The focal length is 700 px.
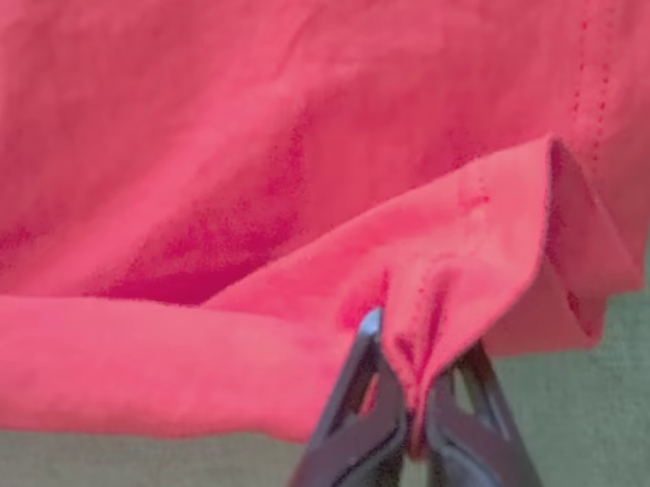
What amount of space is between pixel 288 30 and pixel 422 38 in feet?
0.10

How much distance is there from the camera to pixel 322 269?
14.3 centimetres

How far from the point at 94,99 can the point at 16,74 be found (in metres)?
0.02

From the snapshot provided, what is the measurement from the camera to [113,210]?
6.72 inches

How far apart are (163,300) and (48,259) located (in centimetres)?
3.3

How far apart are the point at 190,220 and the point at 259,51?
0.132 ft

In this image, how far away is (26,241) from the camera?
18.2 cm

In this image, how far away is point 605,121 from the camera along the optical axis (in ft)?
0.43

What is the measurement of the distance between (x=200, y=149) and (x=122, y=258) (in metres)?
0.03

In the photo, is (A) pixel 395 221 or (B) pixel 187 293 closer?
(A) pixel 395 221

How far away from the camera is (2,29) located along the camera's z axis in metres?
0.17

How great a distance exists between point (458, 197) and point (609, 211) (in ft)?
0.10

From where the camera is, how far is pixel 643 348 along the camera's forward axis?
143mm

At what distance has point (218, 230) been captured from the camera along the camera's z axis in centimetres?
16.0

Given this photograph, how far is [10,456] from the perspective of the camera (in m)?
0.23

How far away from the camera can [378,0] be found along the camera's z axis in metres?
0.14

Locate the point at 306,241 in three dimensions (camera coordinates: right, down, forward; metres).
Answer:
(-0.004, 0.000, 0.155)

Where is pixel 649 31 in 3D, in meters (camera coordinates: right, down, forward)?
(0.062, -0.040, 0.128)

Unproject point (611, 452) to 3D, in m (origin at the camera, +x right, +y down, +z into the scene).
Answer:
(0.066, 0.048, 0.153)
